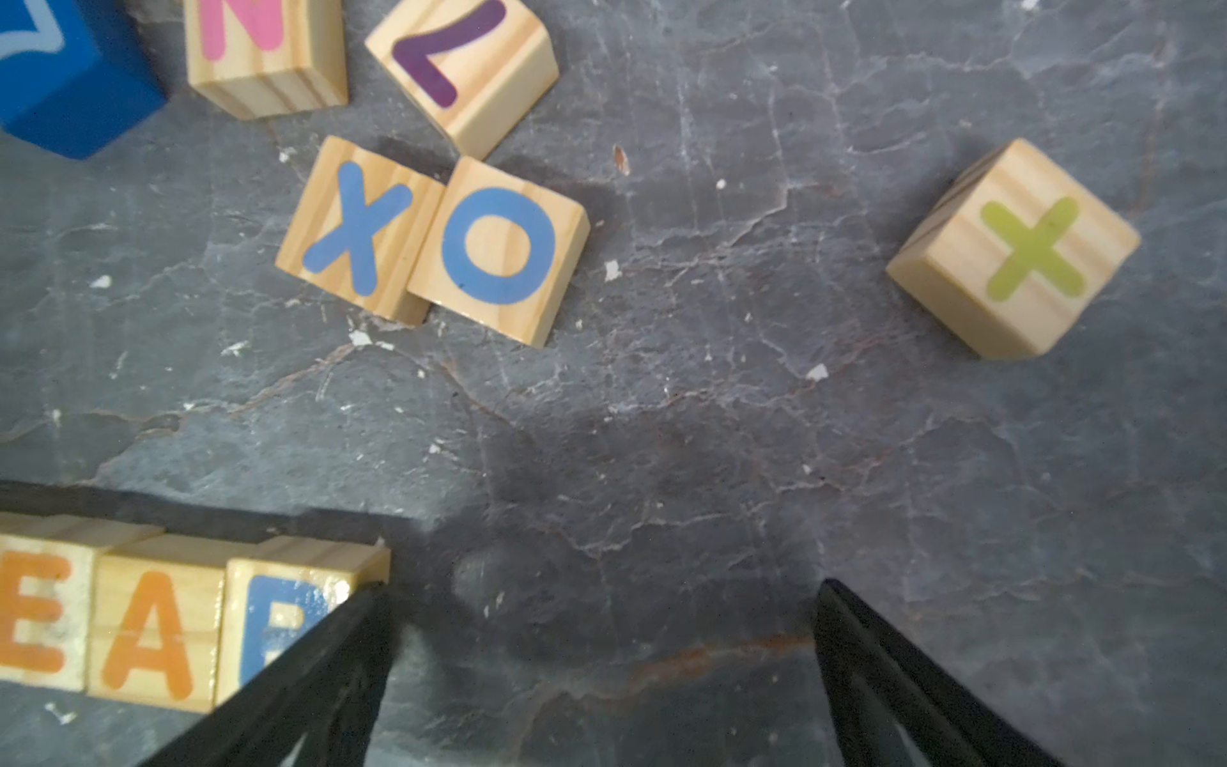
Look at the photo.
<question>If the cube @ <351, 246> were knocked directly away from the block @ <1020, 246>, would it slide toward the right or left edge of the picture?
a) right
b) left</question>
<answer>b)</answer>
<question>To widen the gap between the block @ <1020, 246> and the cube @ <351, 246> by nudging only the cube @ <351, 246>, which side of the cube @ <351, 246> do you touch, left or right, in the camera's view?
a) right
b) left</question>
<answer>a)</answer>
